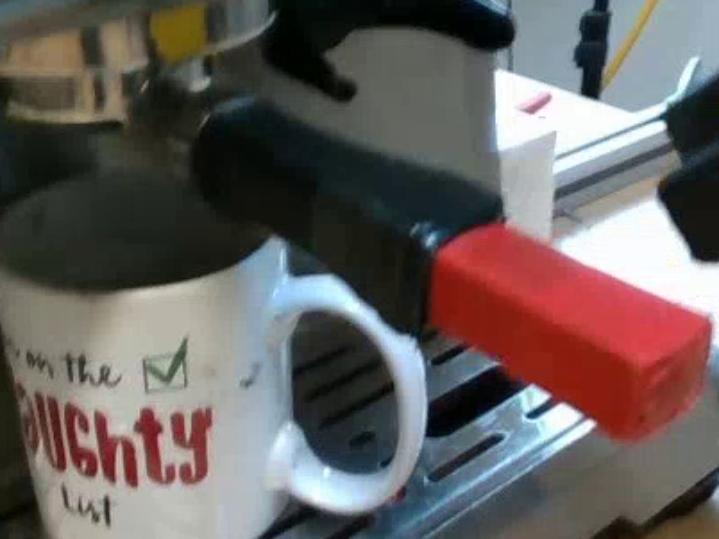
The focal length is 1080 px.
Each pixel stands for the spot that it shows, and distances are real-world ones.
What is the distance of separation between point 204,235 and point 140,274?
21mm

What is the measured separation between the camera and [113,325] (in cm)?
26.9

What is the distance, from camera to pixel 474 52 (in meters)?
0.42

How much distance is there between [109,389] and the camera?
278 mm

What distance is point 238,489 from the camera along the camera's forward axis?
30.7cm

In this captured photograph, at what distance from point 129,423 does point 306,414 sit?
101mm

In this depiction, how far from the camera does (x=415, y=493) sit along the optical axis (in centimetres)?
34.0

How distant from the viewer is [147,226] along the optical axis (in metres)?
0.31

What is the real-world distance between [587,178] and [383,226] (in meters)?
0.49

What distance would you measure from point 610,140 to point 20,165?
44.8cm

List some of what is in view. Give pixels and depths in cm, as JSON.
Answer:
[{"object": "white mug", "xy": [120, 421], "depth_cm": 28.3}]

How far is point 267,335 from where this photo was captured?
294mm

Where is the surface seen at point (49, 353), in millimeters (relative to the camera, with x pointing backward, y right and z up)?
(-278, -79, -22)

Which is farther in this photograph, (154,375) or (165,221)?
(165,221)

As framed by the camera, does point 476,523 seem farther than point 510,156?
No

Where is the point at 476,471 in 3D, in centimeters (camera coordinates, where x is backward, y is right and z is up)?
(-35.0, 3.8, -6.6)

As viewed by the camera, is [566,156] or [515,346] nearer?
[515,346]

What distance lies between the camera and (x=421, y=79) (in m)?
0.40
